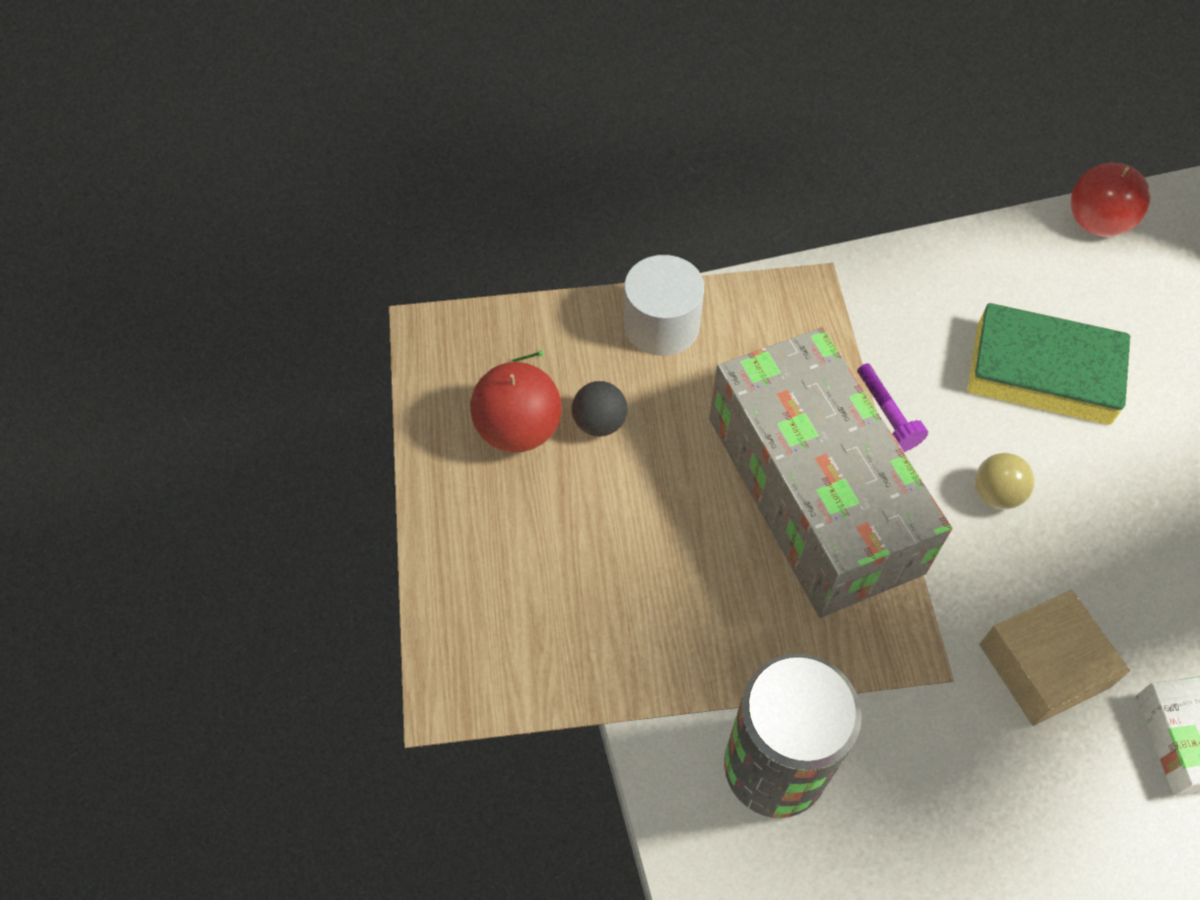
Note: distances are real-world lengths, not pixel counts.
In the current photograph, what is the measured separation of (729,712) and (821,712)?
0.133m

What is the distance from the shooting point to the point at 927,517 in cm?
74.2

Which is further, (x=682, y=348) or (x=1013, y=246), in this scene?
(x=1013, y=246)

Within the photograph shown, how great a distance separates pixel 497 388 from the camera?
811mm

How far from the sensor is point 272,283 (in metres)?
2.112

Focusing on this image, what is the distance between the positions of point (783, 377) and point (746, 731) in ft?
0.884

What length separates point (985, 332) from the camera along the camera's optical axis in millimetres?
876

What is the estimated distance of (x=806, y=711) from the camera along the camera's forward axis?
0.630 metres

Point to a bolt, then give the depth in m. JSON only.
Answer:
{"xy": [892, 411], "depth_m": 0.847}

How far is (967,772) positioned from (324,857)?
112.2 centimetres

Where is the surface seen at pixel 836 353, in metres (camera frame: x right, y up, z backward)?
(0.167, 0.068, -0.808)

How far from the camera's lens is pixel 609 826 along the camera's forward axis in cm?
161.5

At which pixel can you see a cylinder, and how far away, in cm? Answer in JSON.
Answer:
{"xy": [663, 305], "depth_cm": 86.0}

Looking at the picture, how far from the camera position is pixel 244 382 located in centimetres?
200.1

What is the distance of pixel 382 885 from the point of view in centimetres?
157.7

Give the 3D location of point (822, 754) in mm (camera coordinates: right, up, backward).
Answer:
(120, -164, -618)

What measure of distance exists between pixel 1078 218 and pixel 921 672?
16.68 inches

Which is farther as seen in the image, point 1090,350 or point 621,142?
point 621,142

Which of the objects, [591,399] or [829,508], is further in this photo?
[591,399]
